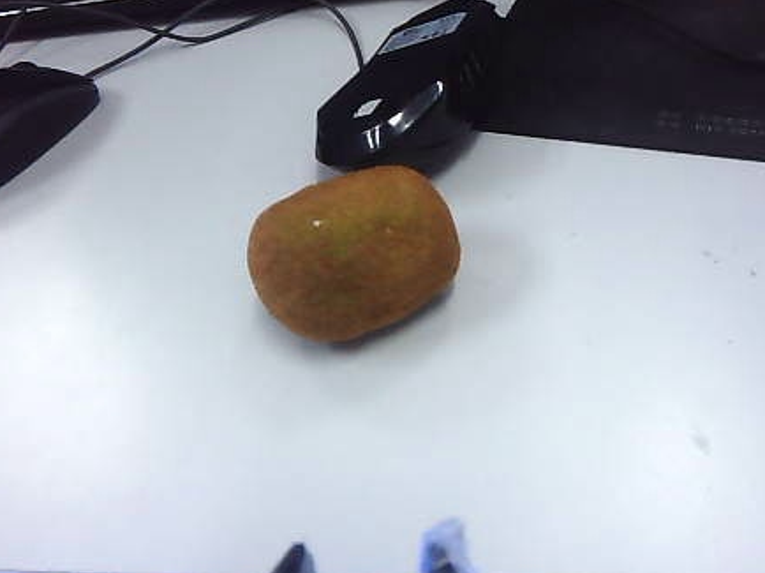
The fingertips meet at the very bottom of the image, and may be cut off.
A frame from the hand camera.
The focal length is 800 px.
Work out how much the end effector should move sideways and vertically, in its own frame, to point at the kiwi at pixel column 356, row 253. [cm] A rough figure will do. Go 2 centimeters left and 5 centimeters down.
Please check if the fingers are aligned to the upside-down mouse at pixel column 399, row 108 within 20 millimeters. No.
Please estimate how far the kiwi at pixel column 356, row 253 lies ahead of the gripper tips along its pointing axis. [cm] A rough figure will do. 15 centimeters.
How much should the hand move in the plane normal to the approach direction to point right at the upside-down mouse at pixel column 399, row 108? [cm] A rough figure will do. 1 centimeter left and 4 centimeters down.
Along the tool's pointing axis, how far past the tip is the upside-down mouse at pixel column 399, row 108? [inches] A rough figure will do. 9 inches.
